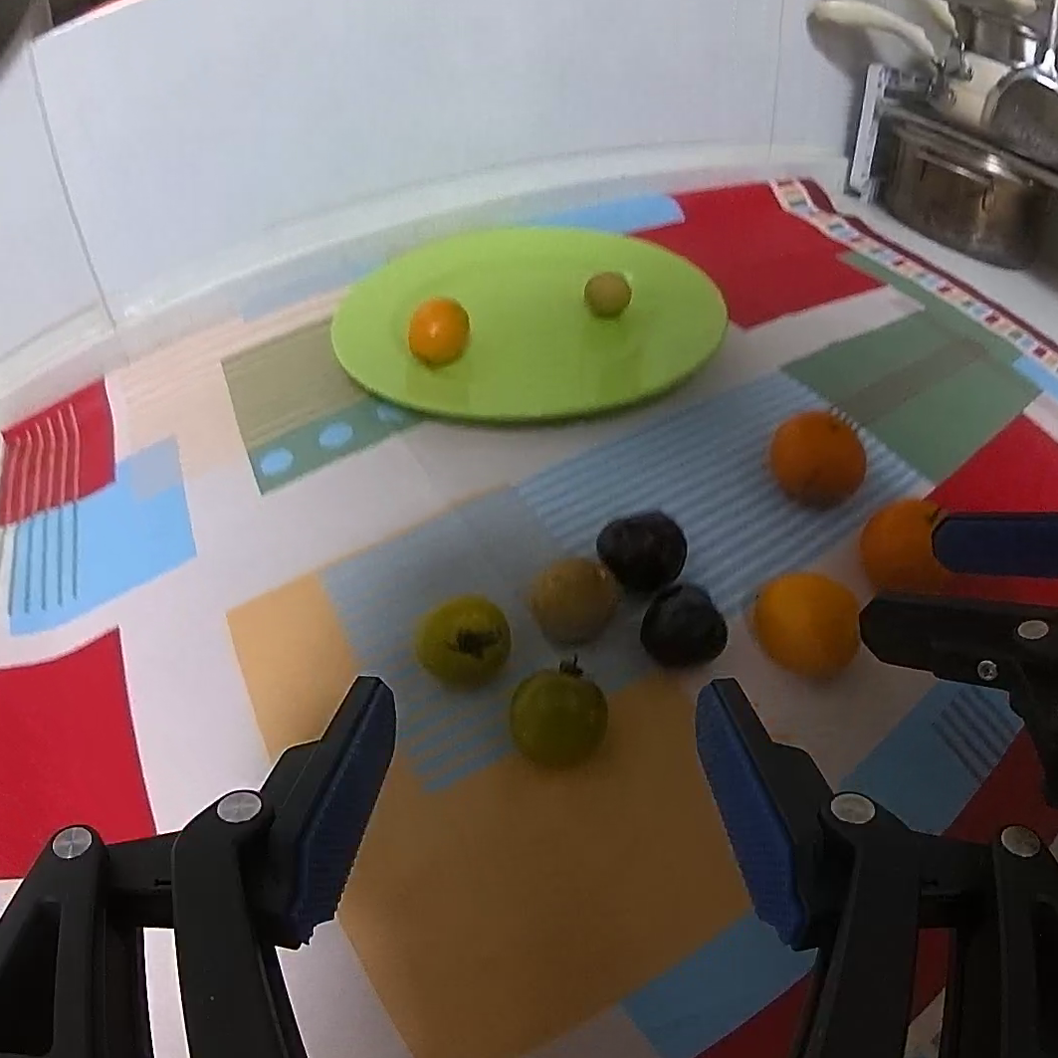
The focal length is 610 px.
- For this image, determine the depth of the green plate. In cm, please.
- 28.5 cm
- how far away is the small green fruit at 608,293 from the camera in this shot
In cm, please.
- 31.3 cm
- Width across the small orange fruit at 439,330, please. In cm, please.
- 3.2 cm
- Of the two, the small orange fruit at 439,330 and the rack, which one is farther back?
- the rack
